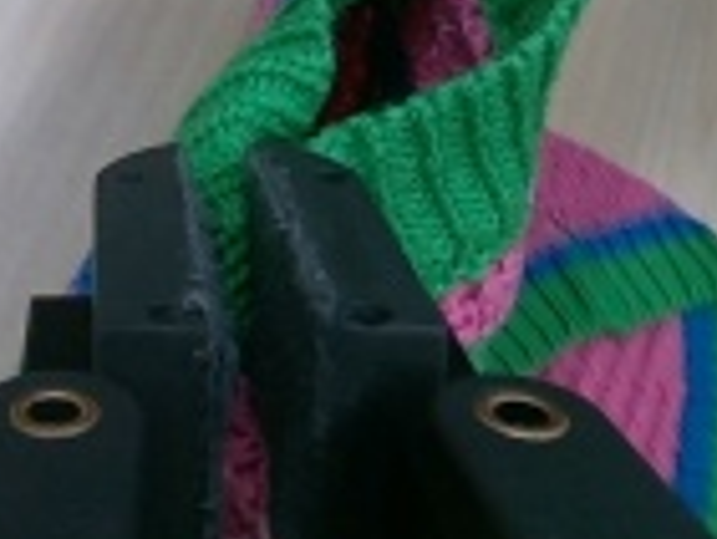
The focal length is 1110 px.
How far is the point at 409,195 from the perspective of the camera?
0.111m

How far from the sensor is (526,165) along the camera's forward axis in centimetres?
12.7

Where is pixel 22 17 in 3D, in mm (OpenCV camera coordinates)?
(-77, -58, 244)

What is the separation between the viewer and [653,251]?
26.2cm

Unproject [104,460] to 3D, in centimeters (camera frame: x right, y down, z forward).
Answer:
(-1.5, 1.1, 6.4)

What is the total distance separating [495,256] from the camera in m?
0.123

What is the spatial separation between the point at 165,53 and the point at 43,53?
2.9 centimetres

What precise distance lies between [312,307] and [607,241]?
192 mm

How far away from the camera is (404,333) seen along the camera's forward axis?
0.074 meters

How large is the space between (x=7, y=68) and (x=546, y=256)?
12.5 cm

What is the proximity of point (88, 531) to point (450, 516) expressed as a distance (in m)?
0.021

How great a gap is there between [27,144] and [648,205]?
14.1 cm

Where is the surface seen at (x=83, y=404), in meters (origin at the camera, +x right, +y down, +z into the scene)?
(-0.017, 0.009, 0.068)

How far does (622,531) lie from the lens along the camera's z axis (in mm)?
64

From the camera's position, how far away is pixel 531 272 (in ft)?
0.816

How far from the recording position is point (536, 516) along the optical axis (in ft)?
0.208

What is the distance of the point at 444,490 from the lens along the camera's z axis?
0.068 m
